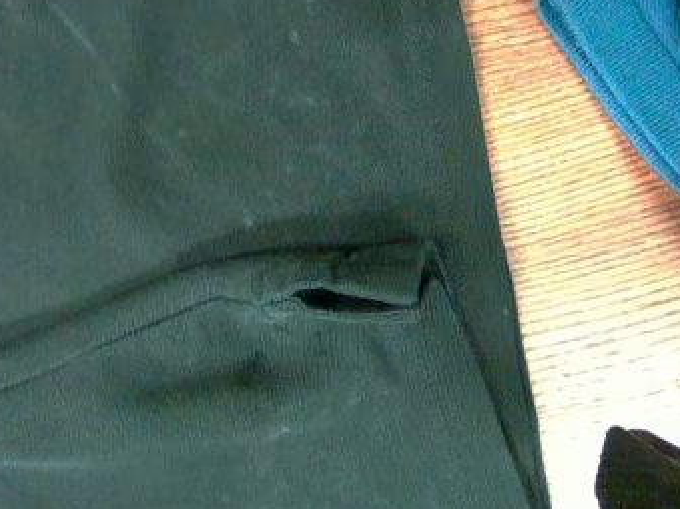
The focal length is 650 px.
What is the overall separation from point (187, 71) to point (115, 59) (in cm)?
2.3

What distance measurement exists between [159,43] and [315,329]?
0.099 meters

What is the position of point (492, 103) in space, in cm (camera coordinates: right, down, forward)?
(4.6, -4.6, 19.7)

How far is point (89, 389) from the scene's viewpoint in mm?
200

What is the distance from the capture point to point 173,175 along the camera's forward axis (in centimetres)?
19.5

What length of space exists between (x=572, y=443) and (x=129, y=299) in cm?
14.3

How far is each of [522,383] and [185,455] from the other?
106mm

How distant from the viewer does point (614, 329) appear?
20.4 centimetres

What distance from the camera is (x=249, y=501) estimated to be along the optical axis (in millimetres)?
204

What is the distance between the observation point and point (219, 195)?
0.196 meters

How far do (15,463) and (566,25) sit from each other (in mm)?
213

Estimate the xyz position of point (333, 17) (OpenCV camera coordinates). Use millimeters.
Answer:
(-2, -71, 192)

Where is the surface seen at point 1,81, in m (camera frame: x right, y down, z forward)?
(-0.104, -0.053, 0.191)

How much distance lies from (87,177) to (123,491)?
0.098 m

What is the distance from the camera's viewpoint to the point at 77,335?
198 millimetres

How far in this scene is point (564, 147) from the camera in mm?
199

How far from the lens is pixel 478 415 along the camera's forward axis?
0.670ft

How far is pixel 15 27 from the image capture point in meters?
0.189
